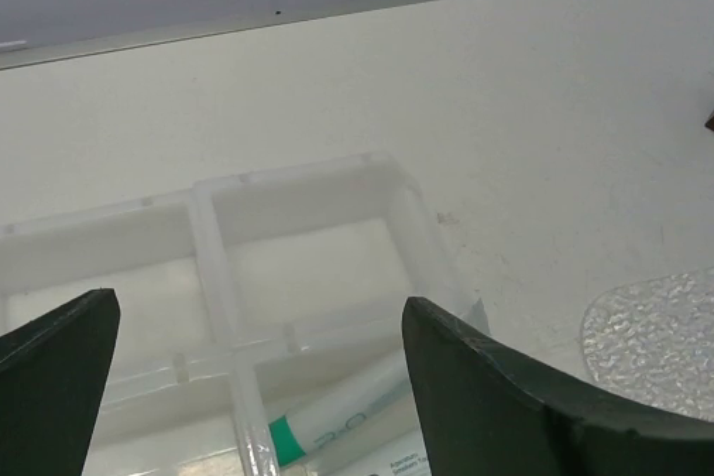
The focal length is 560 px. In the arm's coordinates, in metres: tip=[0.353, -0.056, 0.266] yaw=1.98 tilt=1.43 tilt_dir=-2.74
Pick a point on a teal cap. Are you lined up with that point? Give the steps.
Teal cap: pixel (287, 447)
Going straight down, the gripper lands at: (254, 439)
Offset right in the picture ≈ 0.021 m
Offset up in the picture ≈ 0.006 m
Picture right, in the arm's axes = (cos(yaw), sin(yaw)) = (cos(1.98), sin(1.98)) = (-0.398, 0.917)
Picture up, in the arm's axes = (-sin(yaw), cos(yaw)) = (-0.917, -0.398)
Move = offset right × picture right + offset up × picture up = 0.021 × (-0.398, 0.917) + 0.006 × (-0.917, -0.398) = (-0.014, 0.017) m
New position = tip + move = (0.353, -0.056) + (-0.014, 0.017) = (0.339, -0.039) m
Length of the move = √((-0.014)² + 0.017²) = 0.022 m
Lined up (within 0.02 m)? 0.022 ≥ 0.02, so no
